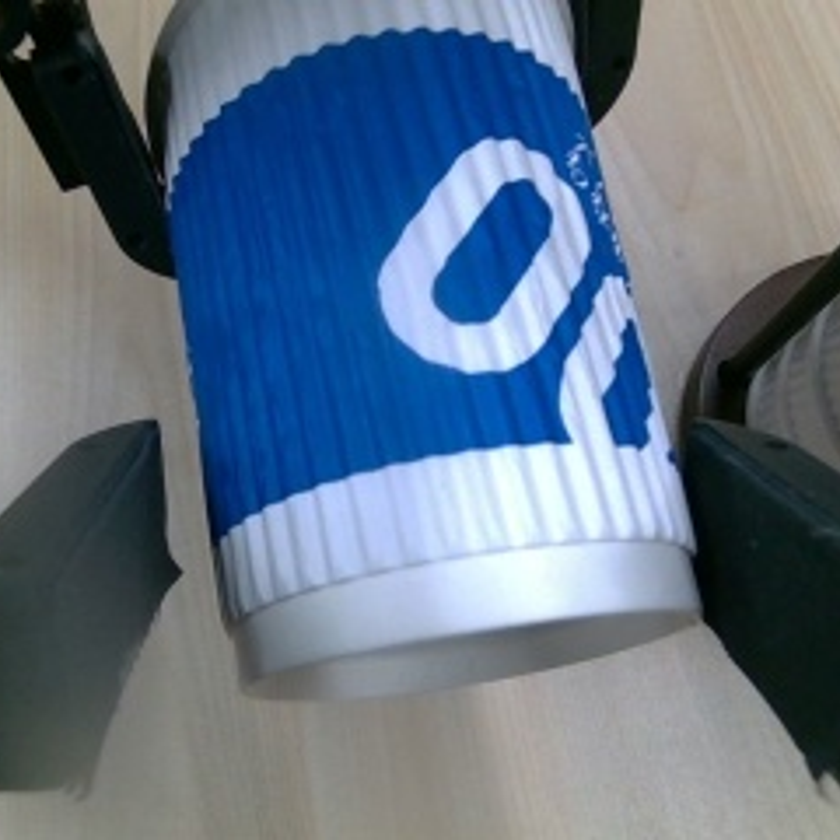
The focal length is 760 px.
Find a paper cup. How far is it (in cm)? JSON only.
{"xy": [449, 516], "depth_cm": 7.5}
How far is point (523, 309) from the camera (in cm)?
8.2
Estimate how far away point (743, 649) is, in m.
0.081
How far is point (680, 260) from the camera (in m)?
0.217
